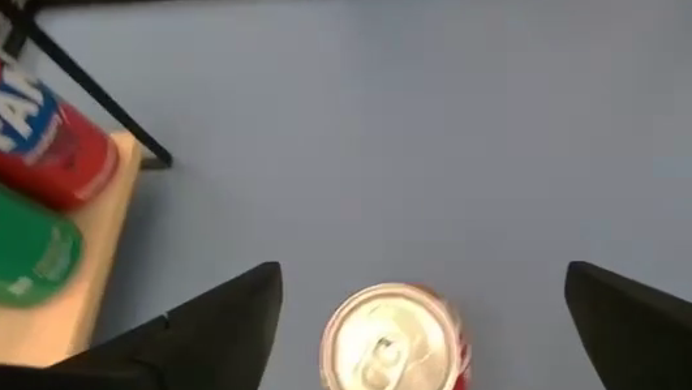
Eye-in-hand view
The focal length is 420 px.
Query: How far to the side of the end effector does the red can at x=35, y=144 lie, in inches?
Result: 8.4 inches to the left.
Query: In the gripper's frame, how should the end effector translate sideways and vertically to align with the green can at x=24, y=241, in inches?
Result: 8.3 inches to the left, 1.6 inches down.
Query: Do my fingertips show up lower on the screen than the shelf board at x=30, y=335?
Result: No.
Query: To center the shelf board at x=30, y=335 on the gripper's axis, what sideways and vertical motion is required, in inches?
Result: 9.2 inches to the left, 4.4 inches down.
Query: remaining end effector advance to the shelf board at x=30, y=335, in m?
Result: 0.122 metres.
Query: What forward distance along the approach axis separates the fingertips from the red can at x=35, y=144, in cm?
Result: 14.1 centimetres.
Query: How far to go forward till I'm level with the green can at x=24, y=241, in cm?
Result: 11.3 centimetres.
